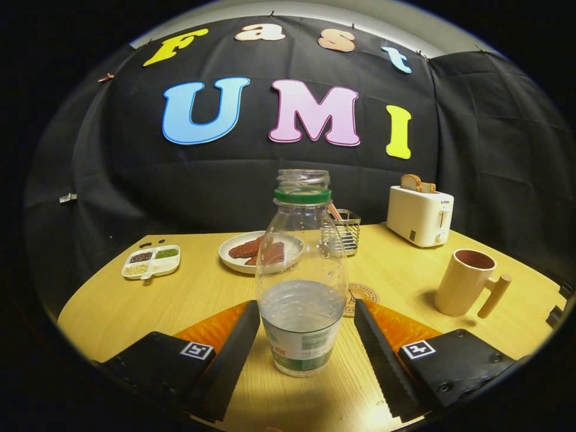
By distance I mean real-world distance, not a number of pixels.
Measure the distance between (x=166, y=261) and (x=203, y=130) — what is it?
0.456m

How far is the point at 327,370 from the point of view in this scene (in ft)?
0.443

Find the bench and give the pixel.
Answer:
[132,312]

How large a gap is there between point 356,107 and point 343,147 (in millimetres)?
227

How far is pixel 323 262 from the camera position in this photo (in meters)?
0.098

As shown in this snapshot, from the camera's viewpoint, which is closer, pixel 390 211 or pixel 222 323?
pixel 222 323

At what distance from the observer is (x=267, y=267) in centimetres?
10.4

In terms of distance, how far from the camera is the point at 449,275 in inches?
7.49

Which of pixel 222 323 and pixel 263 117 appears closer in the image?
pixel 222 323

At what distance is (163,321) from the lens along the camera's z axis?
0.197 metres

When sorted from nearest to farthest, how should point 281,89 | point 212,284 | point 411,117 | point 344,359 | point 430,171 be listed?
1. point 344,359
2. point 212,284
3. point 281,89
4. point 411,117
5. point 430,171

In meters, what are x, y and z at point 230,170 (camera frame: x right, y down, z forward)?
(-0.182, -0.165, 0.585)

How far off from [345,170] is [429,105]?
0.831 meters

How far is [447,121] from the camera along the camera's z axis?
2.428 feet

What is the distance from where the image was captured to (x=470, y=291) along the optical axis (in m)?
0.152

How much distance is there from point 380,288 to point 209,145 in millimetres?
628

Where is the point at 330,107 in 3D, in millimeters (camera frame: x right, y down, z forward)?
(144, -466, 611)

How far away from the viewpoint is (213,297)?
272 mm
